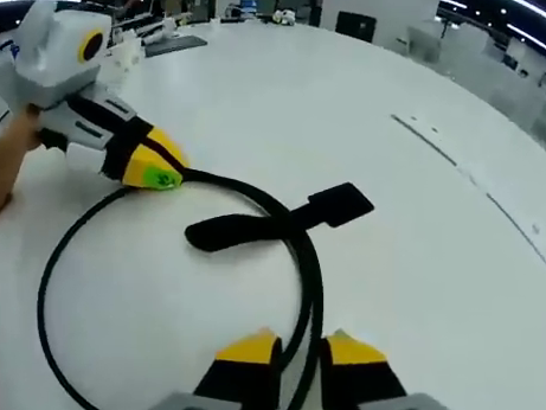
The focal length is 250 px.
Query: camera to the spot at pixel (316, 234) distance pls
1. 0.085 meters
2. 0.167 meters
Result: 2
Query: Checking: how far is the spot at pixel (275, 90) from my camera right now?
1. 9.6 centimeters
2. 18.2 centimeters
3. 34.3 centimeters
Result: 3
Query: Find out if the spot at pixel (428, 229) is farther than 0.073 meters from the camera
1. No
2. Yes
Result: 2
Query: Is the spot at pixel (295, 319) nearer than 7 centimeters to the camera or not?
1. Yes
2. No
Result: 2
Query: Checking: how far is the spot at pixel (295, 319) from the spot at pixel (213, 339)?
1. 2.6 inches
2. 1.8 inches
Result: 2
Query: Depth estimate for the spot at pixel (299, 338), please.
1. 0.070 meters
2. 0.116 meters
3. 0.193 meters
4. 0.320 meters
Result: 2
